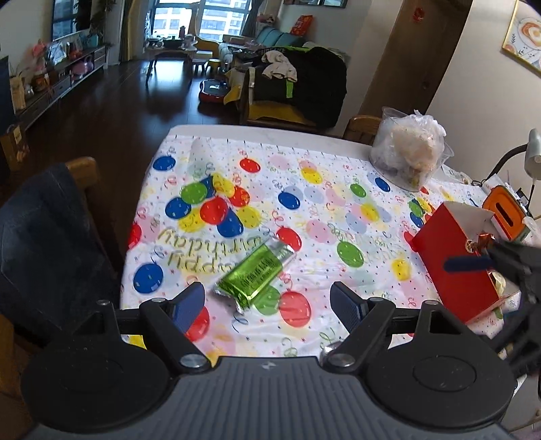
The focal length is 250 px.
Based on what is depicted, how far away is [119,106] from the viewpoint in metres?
2.058

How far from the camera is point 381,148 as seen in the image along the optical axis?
590 mm

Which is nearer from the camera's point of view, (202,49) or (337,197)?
(337,197)

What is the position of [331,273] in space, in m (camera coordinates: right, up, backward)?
(0.090, -0.068, -0.352)

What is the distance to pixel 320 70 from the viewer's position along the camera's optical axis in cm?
172.6

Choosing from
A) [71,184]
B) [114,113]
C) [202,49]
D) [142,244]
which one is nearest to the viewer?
[142,244]

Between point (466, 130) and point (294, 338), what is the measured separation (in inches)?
52.88

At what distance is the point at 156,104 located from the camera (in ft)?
7.226

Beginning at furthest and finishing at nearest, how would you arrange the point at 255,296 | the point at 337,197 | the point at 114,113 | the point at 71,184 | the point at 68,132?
the point at 114,113, the point at 68,132, the point at 337,197, the point at 71,184, the point at 255,296

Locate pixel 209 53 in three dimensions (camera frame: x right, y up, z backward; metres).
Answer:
(-0.961, 2.838, -3.411)

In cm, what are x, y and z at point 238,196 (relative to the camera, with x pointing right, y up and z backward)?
(-4.9, 5.0, -42.2)

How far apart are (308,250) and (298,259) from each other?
25mm

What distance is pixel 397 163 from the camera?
582 millimetres

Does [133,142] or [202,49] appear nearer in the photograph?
[133,142]

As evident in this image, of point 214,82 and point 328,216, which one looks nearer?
point 328,216

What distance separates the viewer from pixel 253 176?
470 mm

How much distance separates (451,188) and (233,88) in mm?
1813

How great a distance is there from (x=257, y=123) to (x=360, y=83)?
1.059 meters

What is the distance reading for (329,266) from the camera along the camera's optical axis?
366 millimetres

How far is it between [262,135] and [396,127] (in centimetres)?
33.5

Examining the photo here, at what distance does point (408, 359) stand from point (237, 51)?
2781 mm

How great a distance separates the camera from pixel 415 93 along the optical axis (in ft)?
6.951

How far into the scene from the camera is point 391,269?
0.388 metres
